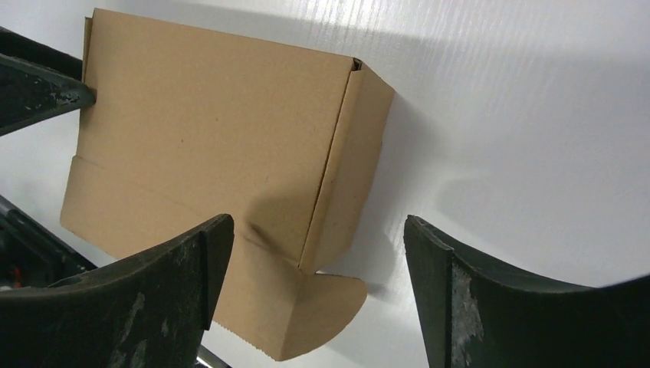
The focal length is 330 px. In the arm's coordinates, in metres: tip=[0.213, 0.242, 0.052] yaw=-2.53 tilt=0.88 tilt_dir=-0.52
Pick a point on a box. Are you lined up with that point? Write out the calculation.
Box: at (231, 126)
Spot straight below the gripper: (318, 224)
Offset right in the picture ≈ -0.042 m
Offset up in the picture ≈ 0.044 m
Picture right, in the arm's axes = (cos(yaw), sin(yaw)) = (cos(-2.53), sin(-2.53)) = (-0.819, -0.574)
Picture up, in the arm's axes = (-sin(yaw), cos(yaw)) = (0.574, -0.819)
Move = offset right · picture right + offset up · picture up = -0.042 · (-0.819, -0.574) + 0.044 · (0.574, -0.819) = (0.060, -0.012) m
Goal = tip + move = (0.213, 0.242) + (0.060, -0.012) = (0.273, 0.230) m
Distance to move = √(0.060² + (-0.012)²) = 0.061 m
Lined up (within 0.02 m)? 0.061 ≥ 0.02, so no
